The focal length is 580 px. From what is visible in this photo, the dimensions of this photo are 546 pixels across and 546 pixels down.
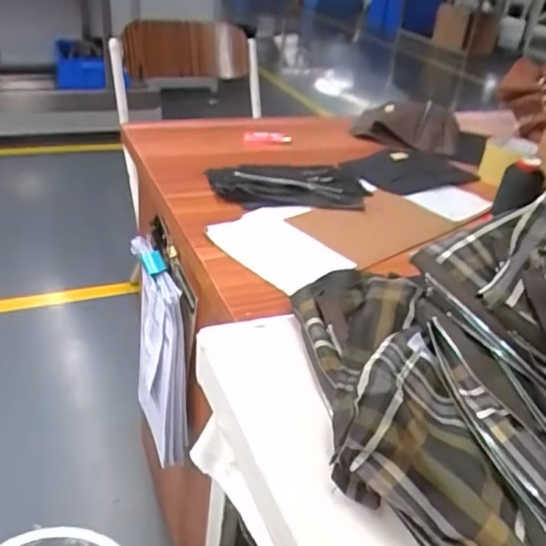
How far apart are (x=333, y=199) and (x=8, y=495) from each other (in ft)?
5.001

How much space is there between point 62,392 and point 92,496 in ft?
1.061

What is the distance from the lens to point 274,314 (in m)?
0.579

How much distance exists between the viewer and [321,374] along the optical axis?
1.560 feet

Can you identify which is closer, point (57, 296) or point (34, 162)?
point (57, 296)

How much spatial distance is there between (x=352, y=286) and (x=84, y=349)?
4.211ft

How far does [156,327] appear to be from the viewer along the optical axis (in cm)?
84.7

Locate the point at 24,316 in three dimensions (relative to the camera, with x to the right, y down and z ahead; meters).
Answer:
(-0.695, 0.120, 1.634)

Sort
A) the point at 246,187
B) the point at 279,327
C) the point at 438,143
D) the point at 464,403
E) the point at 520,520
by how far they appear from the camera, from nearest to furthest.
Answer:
the point at 520,520, the point at 464,403, the point at 279,327, the point at 246,187, the point at 438,143

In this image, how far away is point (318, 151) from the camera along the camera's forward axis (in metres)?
1.001

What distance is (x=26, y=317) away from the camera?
5.377ft

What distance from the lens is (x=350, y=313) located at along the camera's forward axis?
1.730 feet

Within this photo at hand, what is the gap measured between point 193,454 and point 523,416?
309mm

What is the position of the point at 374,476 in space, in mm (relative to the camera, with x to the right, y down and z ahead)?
(66, 134, 384)

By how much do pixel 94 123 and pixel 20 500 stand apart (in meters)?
1.545

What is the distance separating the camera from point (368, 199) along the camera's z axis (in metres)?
0.809

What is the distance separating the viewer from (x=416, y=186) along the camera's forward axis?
0.880 metres

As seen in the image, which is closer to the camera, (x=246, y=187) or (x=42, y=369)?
(x=246, y=187)

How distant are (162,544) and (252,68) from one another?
3.673 ft

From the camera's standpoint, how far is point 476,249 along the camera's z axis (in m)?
0.516

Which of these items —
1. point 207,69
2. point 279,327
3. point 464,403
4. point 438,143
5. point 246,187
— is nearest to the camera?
point 464,403

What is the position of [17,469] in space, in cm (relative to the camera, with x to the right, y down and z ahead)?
(-77.6, 59.5, 177.2)

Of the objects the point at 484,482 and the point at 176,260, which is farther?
the point at 176,260
